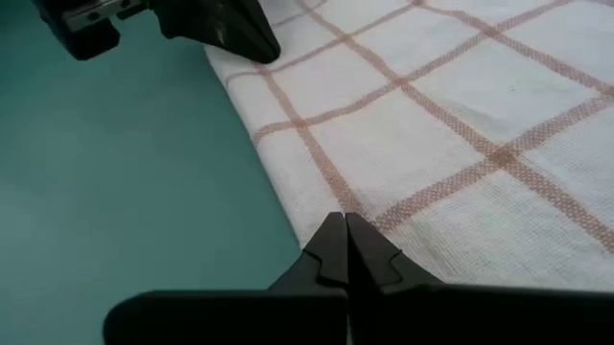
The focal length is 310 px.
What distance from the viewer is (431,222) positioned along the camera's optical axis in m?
0.126

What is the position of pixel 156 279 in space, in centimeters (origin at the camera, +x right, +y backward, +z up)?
(-7.2, -14.5, -4.9)

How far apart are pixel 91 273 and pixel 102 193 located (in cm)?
5.9

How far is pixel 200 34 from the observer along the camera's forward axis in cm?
21.6

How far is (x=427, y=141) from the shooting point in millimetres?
154

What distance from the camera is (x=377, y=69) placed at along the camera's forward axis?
0.197 m

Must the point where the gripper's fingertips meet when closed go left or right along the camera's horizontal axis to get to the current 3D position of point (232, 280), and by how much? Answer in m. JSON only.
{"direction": "left", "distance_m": 0.044}

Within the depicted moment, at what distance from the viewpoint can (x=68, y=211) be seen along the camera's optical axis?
0.641 feet

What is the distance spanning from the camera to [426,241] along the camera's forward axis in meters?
0.122

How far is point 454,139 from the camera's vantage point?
152 mm

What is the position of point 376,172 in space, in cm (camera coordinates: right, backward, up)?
(3.1, -14.7, 0.1)

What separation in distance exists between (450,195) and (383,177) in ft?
0.096

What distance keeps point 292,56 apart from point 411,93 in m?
0.093

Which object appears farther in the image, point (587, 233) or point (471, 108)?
point (471, 108)

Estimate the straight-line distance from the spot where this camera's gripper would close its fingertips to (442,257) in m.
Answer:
0.042

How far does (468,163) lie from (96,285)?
7.39 inches

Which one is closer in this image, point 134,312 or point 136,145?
point 134,312

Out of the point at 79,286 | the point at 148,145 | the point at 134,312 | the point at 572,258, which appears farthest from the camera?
the point at 148,145

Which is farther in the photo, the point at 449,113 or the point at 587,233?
the point at 449,113

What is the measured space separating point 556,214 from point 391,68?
118 mm

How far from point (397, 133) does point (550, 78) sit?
8.2 centimetres

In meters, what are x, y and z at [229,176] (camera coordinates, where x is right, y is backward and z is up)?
(-0.046, -0.176, -0.001)

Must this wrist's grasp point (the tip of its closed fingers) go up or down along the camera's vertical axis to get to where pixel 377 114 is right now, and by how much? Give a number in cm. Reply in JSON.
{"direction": "up", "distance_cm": 5.2}

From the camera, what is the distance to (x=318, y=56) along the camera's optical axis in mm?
218

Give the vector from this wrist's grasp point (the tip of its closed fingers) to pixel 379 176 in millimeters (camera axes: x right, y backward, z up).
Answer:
(21, -35, 17)

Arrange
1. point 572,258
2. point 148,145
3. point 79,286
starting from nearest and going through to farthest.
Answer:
point 572,258
point 79,286
point 148,145

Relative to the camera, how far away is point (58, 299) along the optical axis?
0.505 feet
